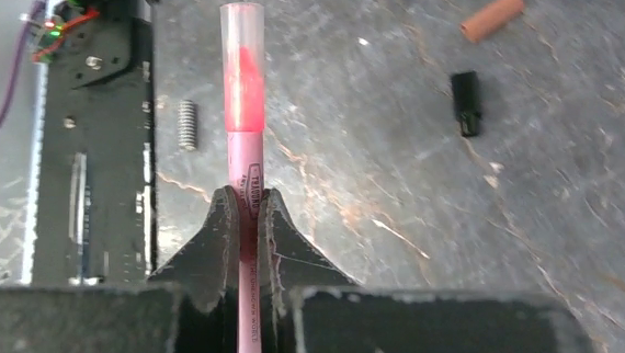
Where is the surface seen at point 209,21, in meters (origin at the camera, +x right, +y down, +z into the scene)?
(-0.077, -0.116, 0.341)

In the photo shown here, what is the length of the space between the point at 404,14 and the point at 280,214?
20.5 centimetres

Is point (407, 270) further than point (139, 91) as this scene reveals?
No

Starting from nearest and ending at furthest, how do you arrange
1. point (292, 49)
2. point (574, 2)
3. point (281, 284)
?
point (281, 284), point (574, 2), point (292, 49)

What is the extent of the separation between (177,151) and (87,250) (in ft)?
0.33

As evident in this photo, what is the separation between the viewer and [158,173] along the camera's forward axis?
12.85 inches

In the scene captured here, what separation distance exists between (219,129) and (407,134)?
0.408 feet

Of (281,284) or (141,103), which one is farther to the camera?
(141,103)

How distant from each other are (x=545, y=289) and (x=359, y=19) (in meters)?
0.18

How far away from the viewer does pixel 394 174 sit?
0.26m

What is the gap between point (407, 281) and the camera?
0.25 m

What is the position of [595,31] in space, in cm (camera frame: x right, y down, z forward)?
(13.7, -7.1, 24.3)

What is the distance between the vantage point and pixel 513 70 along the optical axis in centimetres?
25.3

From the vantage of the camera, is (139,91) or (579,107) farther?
(139,91)

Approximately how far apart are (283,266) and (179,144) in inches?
10.14

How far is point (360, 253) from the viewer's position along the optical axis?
261 mm

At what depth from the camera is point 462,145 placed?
254 mm

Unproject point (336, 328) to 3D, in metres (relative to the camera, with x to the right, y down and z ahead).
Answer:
(0.001, 0.010, 0.034)

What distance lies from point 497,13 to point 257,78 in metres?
0.17

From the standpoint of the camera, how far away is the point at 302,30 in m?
0.31

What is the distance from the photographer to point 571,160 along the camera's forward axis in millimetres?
235

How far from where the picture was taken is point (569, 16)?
9.80 inches

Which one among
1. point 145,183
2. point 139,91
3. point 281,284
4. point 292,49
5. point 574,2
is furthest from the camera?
point 139,91
